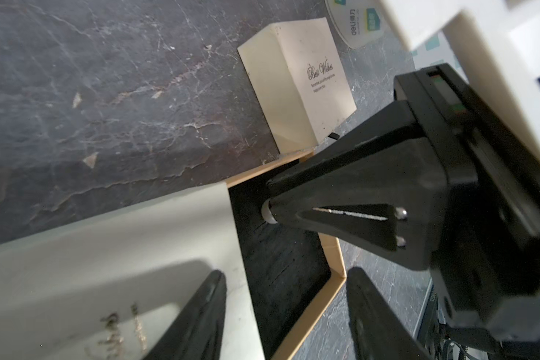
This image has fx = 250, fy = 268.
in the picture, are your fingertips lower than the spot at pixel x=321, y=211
Yes
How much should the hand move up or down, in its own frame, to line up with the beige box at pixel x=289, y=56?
2.5 inches up
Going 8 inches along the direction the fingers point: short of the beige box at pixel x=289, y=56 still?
No
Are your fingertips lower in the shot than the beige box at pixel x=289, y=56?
Yes
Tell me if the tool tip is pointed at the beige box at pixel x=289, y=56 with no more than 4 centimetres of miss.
No
